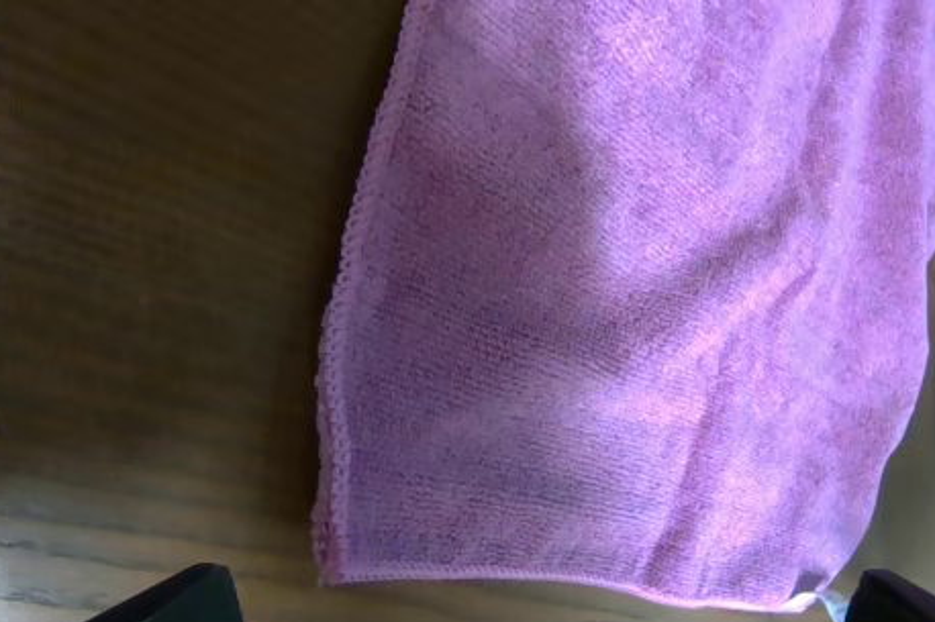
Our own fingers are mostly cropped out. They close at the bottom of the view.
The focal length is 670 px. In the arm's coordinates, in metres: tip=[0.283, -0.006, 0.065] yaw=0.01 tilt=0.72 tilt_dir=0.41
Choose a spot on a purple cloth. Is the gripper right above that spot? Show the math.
Purple cloth: pixel (664, 172)
Where the gripper would land: (349, 478)
Gap right in the picture ≈ 0.110 m
Gap up in the picture ≈ 0.072 m
Picture right, in the arm's axes = (cos(yaw), sin(yaw)) = (cos(0.01), sin(0.01)) = (1.000, 0.010)
Picture up, in the arm's axes = (-sin(yaw), cos(yaw)) = (-0.010, 1.000)
Move = gap right * picture right + gap up * picture up = 0.110 * (1.000, 0.010) + 0.072 * (-0.010, 1.000) = (0.109, 0.073) m
Target = tip + move = (0.283, -0.006) + (0.109, 0.073) = (0.392, 0.067) m
Distance to move = sqrt(0.109^2 + 0.073^2) = 0.131 m
Lined up (within 0.02 m)? 0.131 >= 0.02, so no
